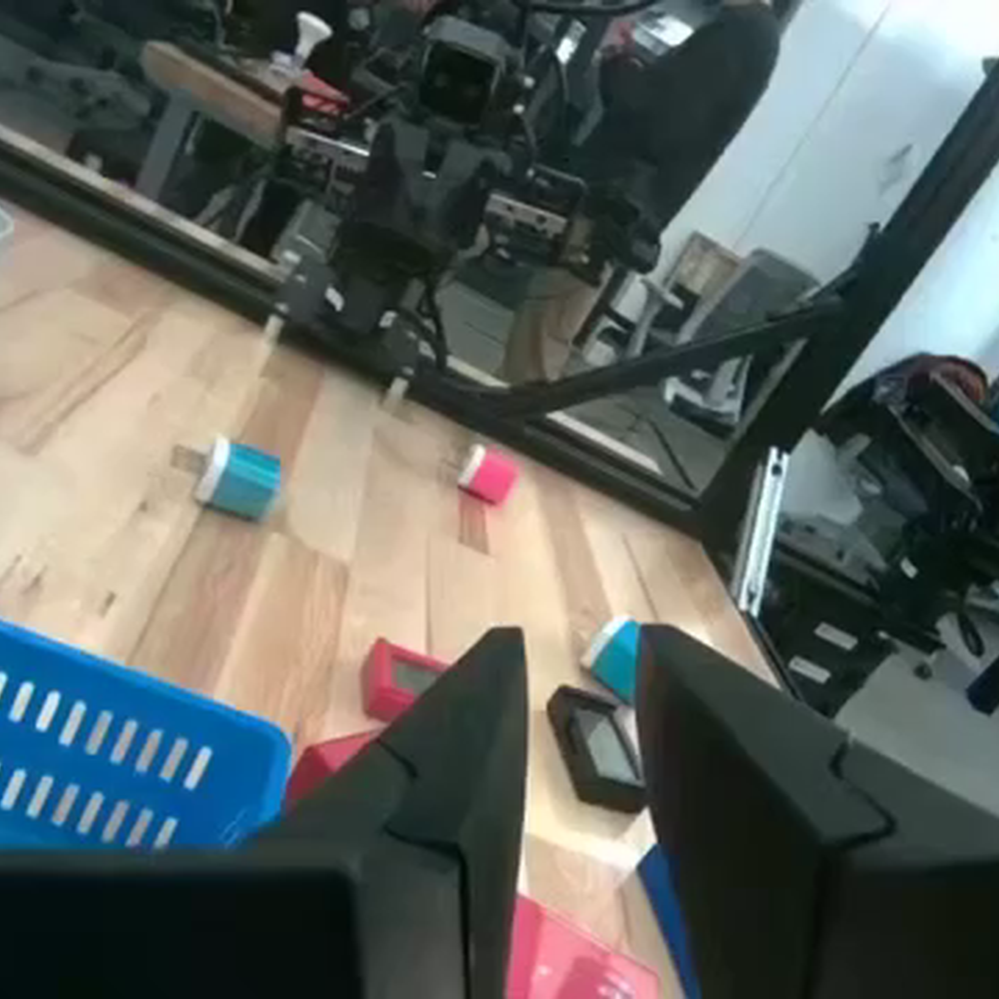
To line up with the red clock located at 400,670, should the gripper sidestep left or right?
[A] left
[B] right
A
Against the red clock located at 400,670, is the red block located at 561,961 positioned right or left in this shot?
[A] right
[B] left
A
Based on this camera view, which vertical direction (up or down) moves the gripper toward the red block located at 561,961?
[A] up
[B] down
B
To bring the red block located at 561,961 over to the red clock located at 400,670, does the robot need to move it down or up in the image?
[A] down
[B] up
B
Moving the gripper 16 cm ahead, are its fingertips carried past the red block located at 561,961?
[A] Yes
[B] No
A
